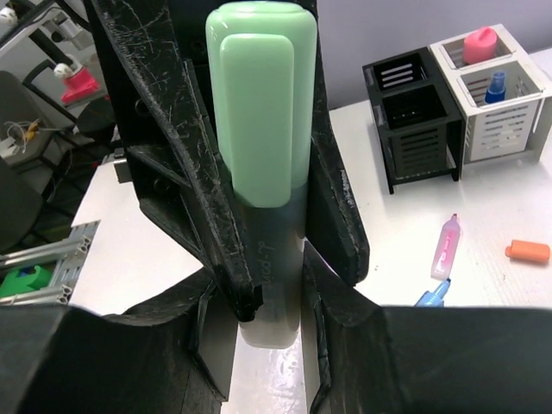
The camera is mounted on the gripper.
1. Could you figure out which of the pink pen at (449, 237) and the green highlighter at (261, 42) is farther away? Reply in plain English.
Measured from the camera, the farther of the pink pen at (449, 237) and the green highlighter at (261, 42) is the pink pen.
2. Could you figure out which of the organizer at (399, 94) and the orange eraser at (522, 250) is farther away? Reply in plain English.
Measured from the camera, the farther of the organizer at (399, 94) and the orange eraser at (522, 250) is the organizer.
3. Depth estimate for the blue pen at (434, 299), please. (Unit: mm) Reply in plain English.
The blue pen at (434, 299) lies at roughly 431 mm from the camera.
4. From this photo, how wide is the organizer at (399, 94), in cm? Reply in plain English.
In reality, the organizer at (399, 94) is 10.6 cm wide.
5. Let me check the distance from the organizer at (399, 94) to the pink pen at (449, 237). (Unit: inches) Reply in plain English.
The straight-line distance between the organizer at (399, 94) and the pink pen at (449, 237) is 8.8 in.
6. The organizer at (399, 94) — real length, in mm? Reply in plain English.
Based on the photo, the length of the organizer at (399, 94) is estimated at 210 mm.
